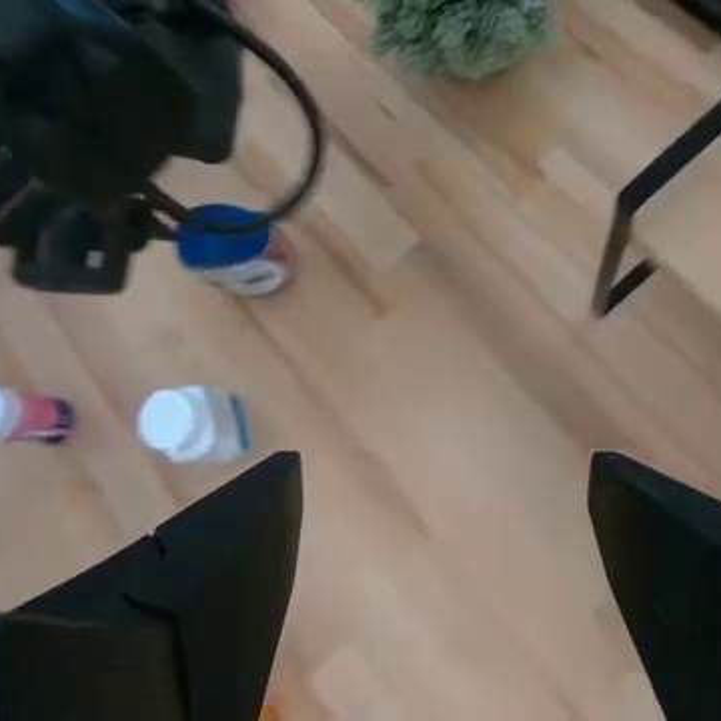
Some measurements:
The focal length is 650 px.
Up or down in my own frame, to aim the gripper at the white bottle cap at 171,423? Move the gripper down.
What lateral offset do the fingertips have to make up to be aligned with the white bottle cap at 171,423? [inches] 6.0 in left, more or less.
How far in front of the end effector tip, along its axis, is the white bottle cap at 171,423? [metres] 0.279 m more.
